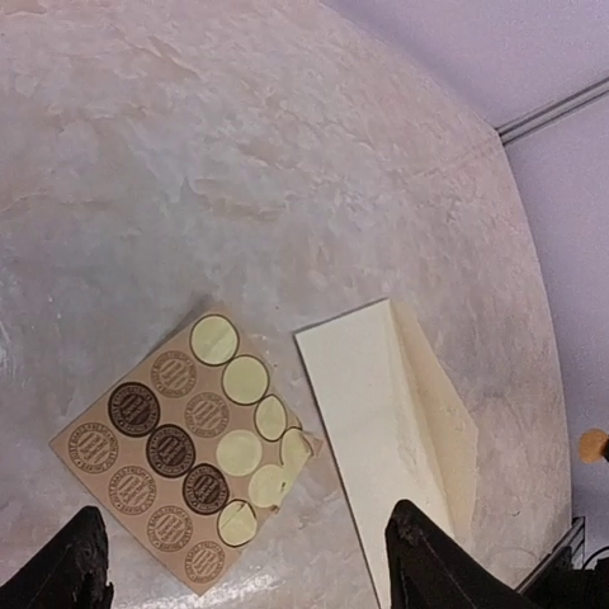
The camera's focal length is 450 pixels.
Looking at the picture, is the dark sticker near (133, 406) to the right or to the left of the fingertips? left
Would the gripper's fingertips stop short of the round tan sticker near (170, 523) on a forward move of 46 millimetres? yes
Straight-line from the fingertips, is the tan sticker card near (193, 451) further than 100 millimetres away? yes
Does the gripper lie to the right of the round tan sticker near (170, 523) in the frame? yes
